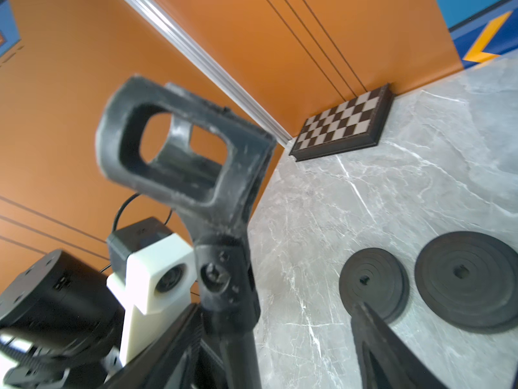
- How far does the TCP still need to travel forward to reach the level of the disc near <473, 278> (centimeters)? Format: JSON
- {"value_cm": 12.1}
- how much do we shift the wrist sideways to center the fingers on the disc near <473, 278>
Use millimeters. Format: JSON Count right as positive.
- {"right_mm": 223}
